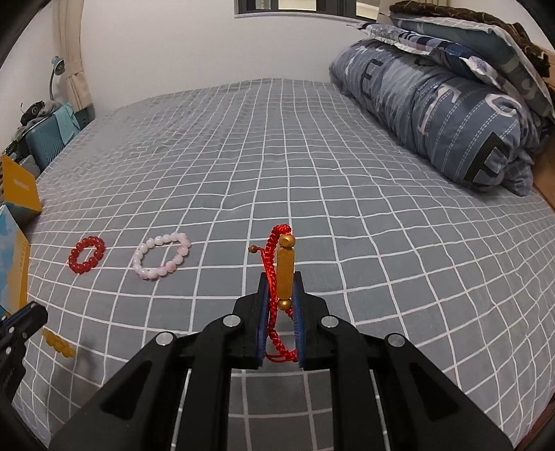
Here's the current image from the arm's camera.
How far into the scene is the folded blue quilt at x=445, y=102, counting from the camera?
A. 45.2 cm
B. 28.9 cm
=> B
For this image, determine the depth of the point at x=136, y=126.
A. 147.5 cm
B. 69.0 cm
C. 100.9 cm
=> B
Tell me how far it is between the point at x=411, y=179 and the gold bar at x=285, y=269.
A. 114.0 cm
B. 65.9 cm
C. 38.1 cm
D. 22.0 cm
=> C
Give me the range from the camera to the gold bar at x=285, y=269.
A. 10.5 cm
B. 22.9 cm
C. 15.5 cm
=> A
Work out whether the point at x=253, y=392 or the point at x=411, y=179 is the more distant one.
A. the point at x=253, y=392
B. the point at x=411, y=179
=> B
